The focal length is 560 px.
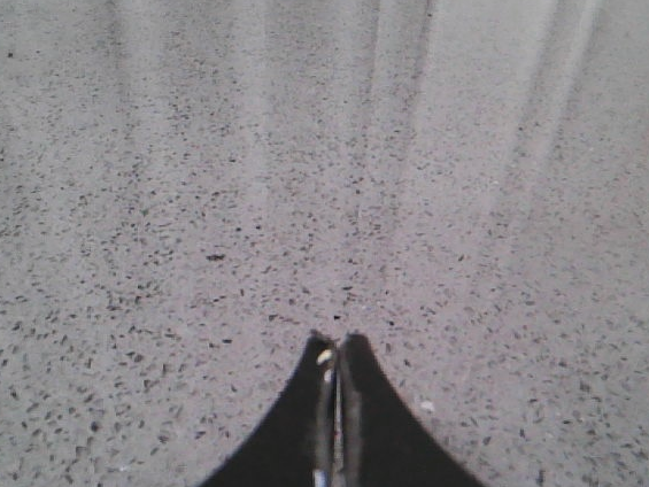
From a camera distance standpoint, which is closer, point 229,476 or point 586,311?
point 229,476

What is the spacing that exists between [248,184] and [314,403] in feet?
0.528

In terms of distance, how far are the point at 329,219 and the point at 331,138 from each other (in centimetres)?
6.7

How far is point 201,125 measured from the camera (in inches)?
10.75

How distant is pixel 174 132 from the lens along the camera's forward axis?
10.49 inches

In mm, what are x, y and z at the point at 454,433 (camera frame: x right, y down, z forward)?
(35, 51, 153)

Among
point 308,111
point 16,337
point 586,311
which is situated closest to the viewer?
point 16,337

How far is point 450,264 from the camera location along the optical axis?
0.206 meters

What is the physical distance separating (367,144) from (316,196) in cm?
5.3

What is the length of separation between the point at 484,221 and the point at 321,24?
235 mm

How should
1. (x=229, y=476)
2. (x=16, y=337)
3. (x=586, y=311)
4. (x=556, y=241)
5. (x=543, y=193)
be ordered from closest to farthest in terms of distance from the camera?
(x=229, y=476) → (x=16, y=337) → (x=586, y=311) → (x=556, y=241) → (x=543, y=193)

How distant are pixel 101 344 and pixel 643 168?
0.820ft

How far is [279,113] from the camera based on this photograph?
0.290 m

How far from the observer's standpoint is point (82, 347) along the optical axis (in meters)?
0.167

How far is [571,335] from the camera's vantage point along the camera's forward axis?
18.3cm

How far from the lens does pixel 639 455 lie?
0.151 m

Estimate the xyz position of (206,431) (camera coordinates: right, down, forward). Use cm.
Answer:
(-3.1, 4.9, 14.9)

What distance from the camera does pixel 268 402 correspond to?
0.515 ft

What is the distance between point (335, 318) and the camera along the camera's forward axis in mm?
182

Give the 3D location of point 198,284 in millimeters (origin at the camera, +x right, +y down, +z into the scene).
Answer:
(-42, 14, 190)

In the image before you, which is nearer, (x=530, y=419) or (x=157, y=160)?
(x=530, y=419)

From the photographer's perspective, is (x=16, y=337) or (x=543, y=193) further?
(x=543, y=193)

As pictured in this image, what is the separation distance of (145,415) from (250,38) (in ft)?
0.924
